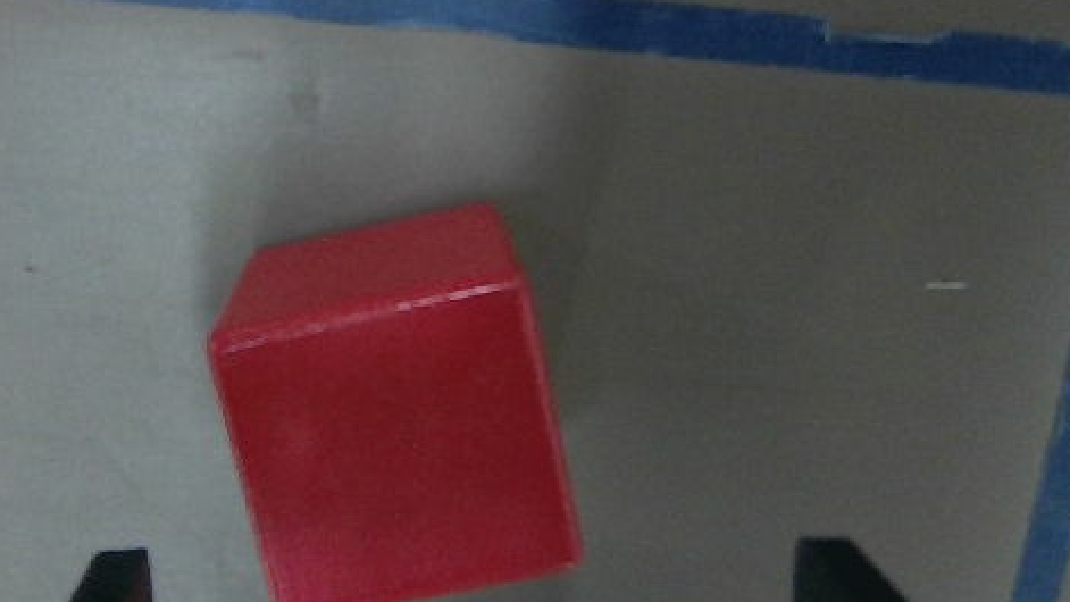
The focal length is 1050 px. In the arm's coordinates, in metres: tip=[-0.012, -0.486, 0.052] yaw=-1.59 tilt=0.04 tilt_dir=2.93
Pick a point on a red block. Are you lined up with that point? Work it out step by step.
Red block: pixel (398, 416)
Spot straight below the gripper: (464, 565)
Gap right in the picture ≈ -0.009 m
Gap up in the picture ≈ 0.024 m
Picture right, in the arm's axes = (cos(yaw), sin(yaw)) = (cos(-1.59), sin(-1.59)) = (-0.019, -1.000)
Picture up, in the arm's axes = (-sin(yaw), cos(yaw)) = (1.000, -0.019)
Move = gap right * picture right + gap up * picture up = -0.009 * (-0.019, -1.000) + 0.024 * (1.000, -0.019) = (0.024, 0.009) m
Goal = tip + move = (-0.012, -0.486) + (0.024, 0.009) = (0.012, -0.477) m
Length of the move = sqrt(0.024^2 + 0.009^2) = 0.026 m
Lined up (within 0.02 m)? 0.026 >= 0.02, so no
